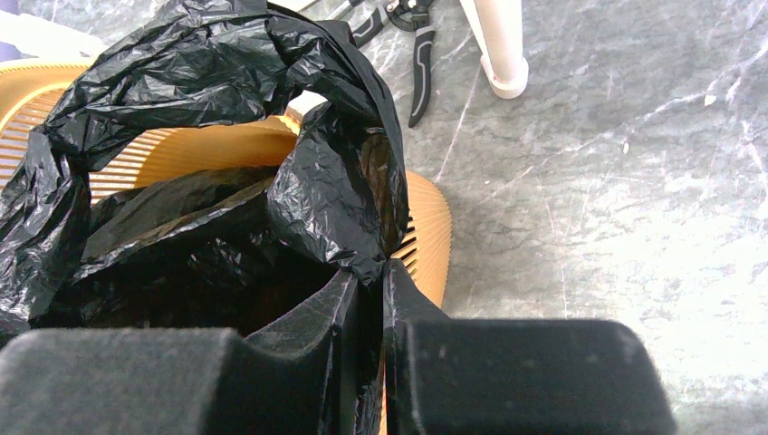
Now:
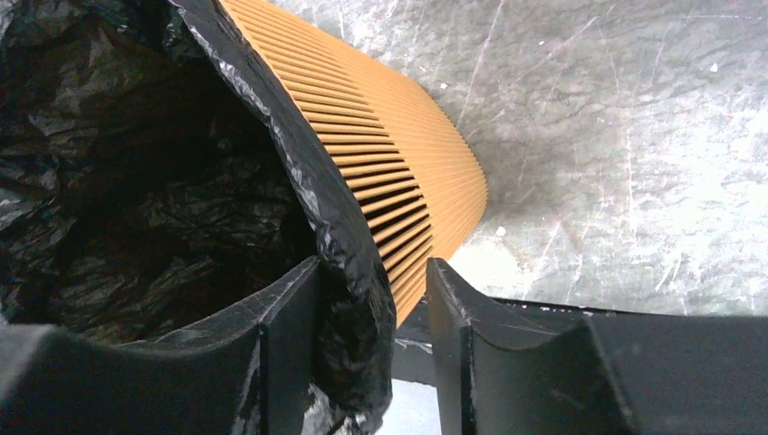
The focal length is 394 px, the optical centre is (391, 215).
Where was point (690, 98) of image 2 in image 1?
[611, 243]
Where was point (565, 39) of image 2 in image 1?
[507, 181]
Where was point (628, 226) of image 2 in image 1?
hidden
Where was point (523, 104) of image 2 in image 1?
[472, 234]
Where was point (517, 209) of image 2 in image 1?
hidden
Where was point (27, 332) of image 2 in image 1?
on the gripper
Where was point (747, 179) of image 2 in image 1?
[660, 316]
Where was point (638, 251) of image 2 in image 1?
hidden
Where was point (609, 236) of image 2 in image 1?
hidden
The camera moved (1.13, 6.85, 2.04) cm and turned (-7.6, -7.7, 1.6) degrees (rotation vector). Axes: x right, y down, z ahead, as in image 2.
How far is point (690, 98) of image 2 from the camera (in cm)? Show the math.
Same point in image 1: (611, 243)
Lens distortion: small
With the camera's turn undone = (611, 243) rotated by (7.6, 7.7, -1.6) degrees = (687, 183)
Shift in y = 183 − 98 = 85 px
Pixels from centre = 183 − 215 = -32 px
Depth = (focal length × move down − pixels from centre × move ahead) ÷ shift = (394 × 6.85 − (-32) × 2.04) ÷ 85 = (2698.9 − (-65.28)) ÷ 85 = 2764.18 ÷ 85 = 32.5 cm
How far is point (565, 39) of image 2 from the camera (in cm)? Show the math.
Same point in image 1: (507, 181)
Lens distortion: small
With the camera's turn undone = (507, 181) rotated by (7.6, 7.7, -1.6) degrees = (569, 120)
Shift in y = 120 − 39 = 81 px
Pixels from centre = 120 − 215 = -95 px
Depth = (focal length × move down − pixels from centre × move ahead) ÷ shift = (394 × 6.85 − (-95) × 2.04) ÷ 81 = (2698.9 − (-193.8)) ÷ 81 = 2892.7 ÷ 81 = 35.7 cm
